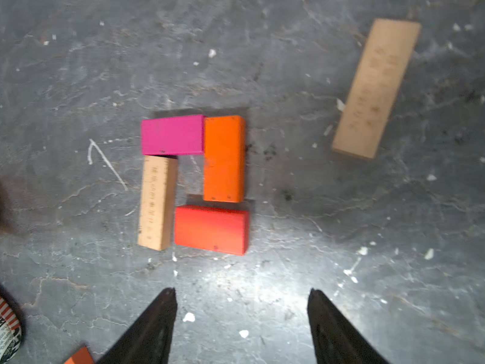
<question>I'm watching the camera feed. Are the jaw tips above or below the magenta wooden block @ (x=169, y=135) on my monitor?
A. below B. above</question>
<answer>A</answer>
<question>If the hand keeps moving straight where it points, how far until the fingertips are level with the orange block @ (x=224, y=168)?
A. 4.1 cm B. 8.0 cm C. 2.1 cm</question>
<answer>B</answer>
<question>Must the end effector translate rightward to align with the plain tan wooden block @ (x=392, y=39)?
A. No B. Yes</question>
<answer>B</answer>
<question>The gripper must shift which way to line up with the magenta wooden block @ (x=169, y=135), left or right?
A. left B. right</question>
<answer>A</answer>
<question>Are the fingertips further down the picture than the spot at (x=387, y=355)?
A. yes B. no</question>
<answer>B</answer>
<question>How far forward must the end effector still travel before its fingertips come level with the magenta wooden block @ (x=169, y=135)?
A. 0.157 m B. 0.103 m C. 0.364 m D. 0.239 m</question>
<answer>B</answer>
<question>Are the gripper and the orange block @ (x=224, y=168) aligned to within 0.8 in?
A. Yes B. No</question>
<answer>B</answer>
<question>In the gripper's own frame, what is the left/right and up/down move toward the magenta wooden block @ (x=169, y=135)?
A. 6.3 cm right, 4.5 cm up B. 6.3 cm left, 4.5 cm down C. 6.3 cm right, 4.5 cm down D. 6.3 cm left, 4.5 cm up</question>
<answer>D</answer>
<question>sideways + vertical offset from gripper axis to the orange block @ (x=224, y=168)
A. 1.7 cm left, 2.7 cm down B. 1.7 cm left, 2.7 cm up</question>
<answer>B</answer>
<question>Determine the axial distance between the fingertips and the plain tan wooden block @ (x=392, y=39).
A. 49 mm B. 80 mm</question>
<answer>B</answer>
